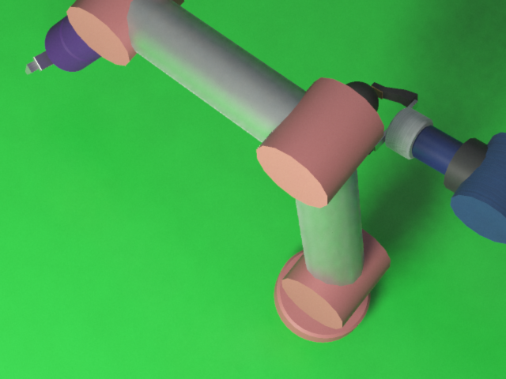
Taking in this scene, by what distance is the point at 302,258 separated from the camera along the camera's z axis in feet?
6.85

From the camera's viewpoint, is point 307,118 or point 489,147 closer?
point 307,118

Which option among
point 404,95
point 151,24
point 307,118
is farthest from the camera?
point 404,95

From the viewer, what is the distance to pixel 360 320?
2.19m

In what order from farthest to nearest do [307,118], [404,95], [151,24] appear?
[404,95], [151,24], [307,118]

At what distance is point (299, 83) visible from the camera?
91.89 inches

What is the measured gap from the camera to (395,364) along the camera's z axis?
2.21 m

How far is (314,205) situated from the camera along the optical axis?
70.88 inches

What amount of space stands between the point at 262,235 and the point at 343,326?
0.18 metres

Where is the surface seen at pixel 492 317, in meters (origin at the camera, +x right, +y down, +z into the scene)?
(0.353, 0.189, 2.254)

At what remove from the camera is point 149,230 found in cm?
222.8

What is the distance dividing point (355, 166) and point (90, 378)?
58.3 centimetres

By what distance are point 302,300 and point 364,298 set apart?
13.5 cm

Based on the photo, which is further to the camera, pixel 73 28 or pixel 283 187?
pixel 73 28

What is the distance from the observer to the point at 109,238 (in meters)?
2.22

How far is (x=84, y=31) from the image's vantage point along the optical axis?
198.0 centimetres

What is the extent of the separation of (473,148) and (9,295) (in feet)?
2.26

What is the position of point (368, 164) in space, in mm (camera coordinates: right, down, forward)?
(175, -38, 2306)

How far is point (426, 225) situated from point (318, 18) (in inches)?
14.47

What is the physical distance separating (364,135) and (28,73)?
598mm

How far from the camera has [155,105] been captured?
229.2 centimetres

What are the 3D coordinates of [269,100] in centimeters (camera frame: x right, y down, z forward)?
(1.9, -10.5, 179.6)
